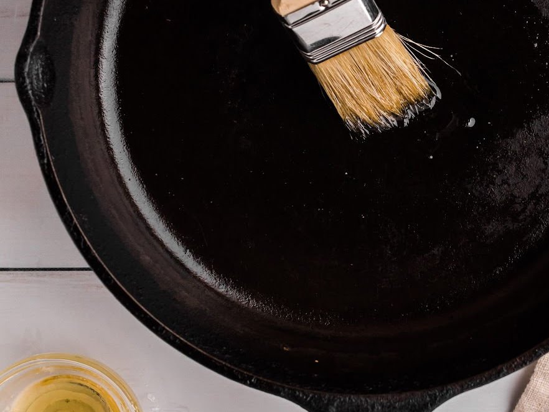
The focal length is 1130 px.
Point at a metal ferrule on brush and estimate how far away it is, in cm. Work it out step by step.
Location: (336, 22)
Opposite edges: (295, 40), (377, 5)
Apparent size = sqrt((377 - 295)^2 + (40 - 5)^2) = 89 px
True size ≈ 3.9 cm
Depth = focal length * true size / apparent size = 1130 * 3.9 / 89 = 49.5 cm
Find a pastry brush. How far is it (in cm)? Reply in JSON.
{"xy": [341, 32], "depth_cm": 50.6}
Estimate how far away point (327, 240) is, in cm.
54.5
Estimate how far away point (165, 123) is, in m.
0.547
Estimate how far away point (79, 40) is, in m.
0.555
